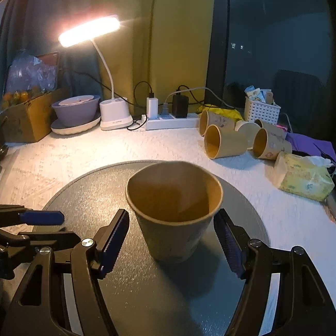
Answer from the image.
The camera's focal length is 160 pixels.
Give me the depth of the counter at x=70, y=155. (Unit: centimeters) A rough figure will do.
It's about 31 centimeters away.
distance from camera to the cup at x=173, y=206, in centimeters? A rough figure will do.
About 16 centimeters from the camera.
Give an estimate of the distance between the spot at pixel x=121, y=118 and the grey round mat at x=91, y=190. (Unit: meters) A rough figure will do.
It's about 0.31 meters.
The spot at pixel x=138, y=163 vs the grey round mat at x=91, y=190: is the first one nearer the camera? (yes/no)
No.
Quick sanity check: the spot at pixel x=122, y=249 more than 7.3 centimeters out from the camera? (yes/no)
Yes.
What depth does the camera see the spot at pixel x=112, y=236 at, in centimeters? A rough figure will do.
Around 8 centimeters.
